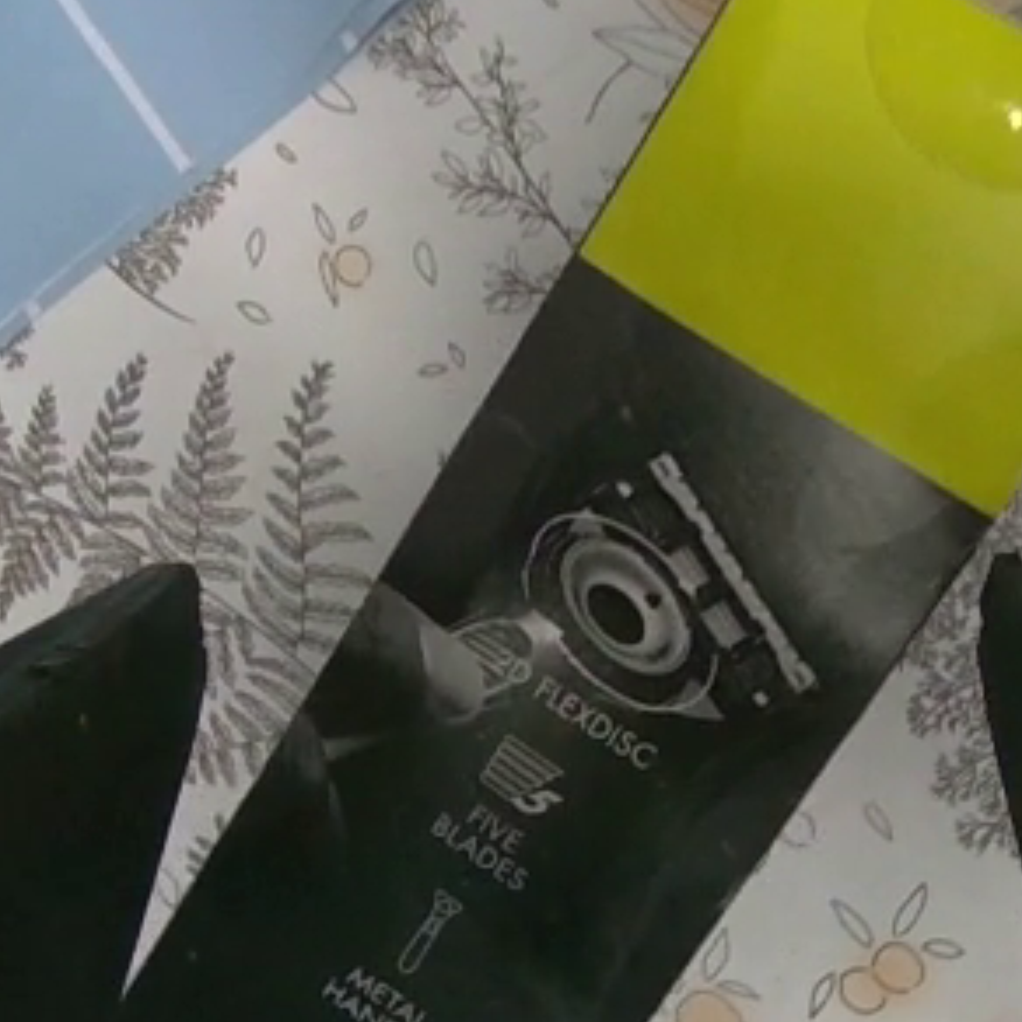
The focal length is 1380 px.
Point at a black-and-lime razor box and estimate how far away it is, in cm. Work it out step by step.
Pixel: (883, 232)
Edges: (408, 533), (810, 781)
Size in pixels = sqrt((810 - 408)**2 + (781 - 533)**2) = 472 px
Physical size ~ 5.1 cm
Distance from the camera = focal length * physical size / size in pixels = 1380 * 5.1 / 472 = 14.9 cm
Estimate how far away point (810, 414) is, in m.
0.142
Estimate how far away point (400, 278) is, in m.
0.254
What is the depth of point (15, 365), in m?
0.269
